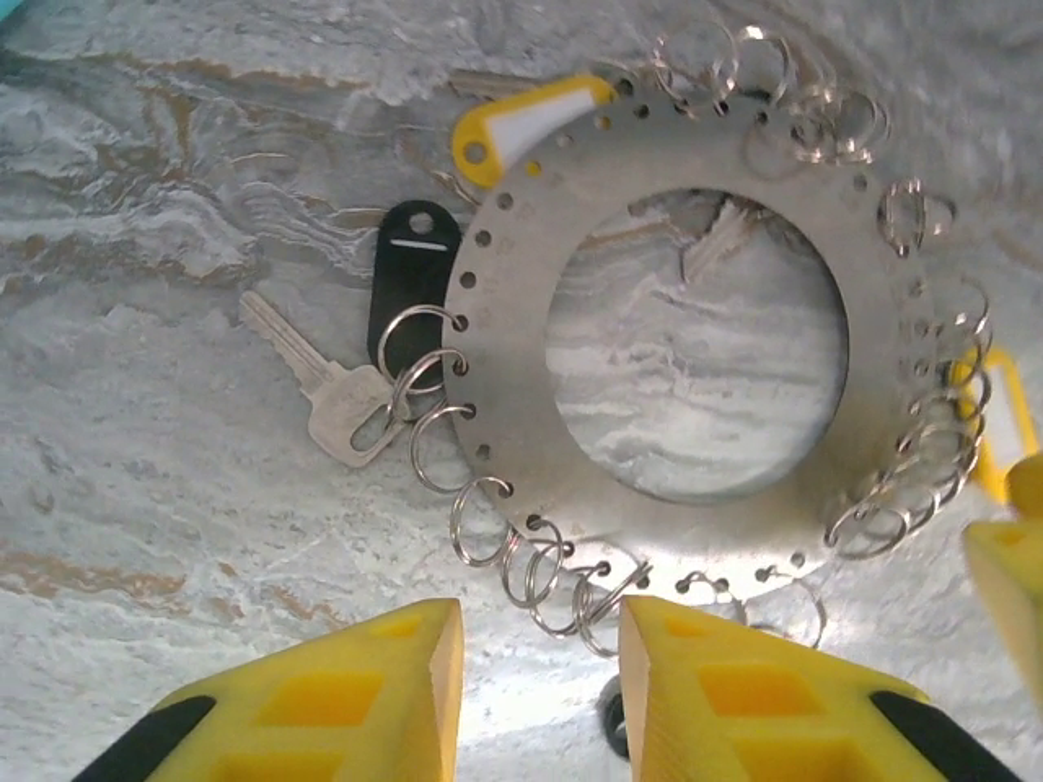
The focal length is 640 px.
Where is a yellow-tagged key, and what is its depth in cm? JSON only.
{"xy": [497, 131], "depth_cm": 17.1}
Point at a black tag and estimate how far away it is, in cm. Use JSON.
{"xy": [418, 237], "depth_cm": 16.8}
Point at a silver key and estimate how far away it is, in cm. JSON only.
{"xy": [346, 398], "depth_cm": 16.5}
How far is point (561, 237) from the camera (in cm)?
17.0
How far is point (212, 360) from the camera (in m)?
0.162
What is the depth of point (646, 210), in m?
0.179
